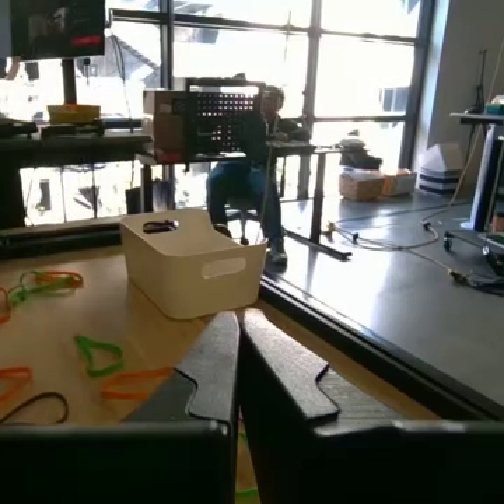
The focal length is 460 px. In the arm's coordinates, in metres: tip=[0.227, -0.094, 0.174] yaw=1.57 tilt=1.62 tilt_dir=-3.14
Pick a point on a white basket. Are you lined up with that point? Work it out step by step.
White basket: pixel (195, 272)
Spot straight below the gripper: below the image
Offset right in the image ~ -0.014 m
Offset up in the image ~ 0.374 m
Image right, in the arm's axes = (cos(yaw), sin(yaw)) = (cos(1.57), sin(1.57)) = (0.001, 1.000)
Image up, in the arm's axes = (-sin(yaw), cos(yaw)) = (-1.000, 0.001)
Move = offset right * image right + offset up * image up = -0.014 * (0.001, 1.000) + 0.374 * (-1.000, 0.001) = (-0.374, -0.014) m
Goal = tip + move = (0.227, -0.094) + (-0.374, -0.014) = (-0.147, -0.108) m
Distance to move = sqrt((-0.374)**2 + (-0.014)**2) = 0.374 m
Lined up (within 0.02 m)? 0.374 >= 0.02, so no
